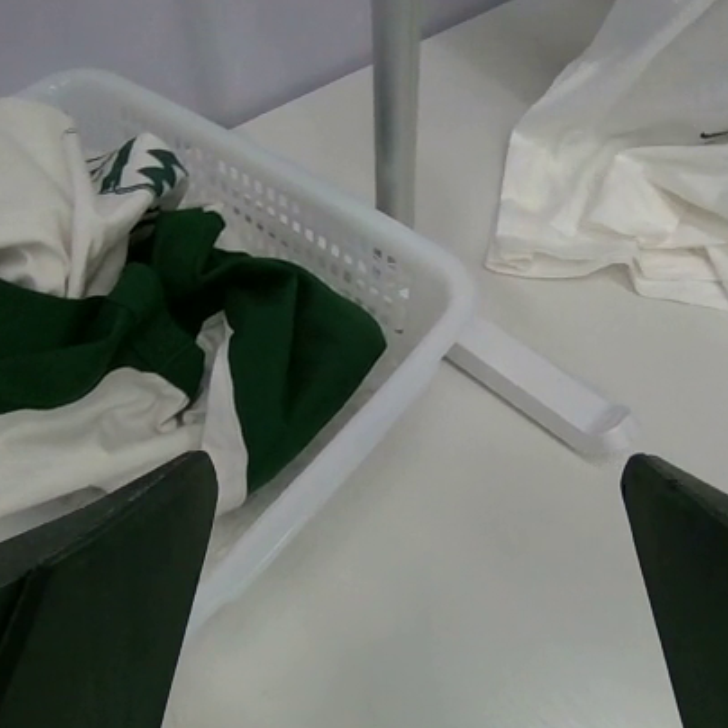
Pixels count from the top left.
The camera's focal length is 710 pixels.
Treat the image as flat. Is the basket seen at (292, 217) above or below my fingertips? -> Above.
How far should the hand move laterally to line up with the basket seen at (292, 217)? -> 3.3 inches left.
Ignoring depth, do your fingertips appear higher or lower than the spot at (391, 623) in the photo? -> Higher.
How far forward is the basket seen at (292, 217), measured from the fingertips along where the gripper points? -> Approx. 10.4 inches.
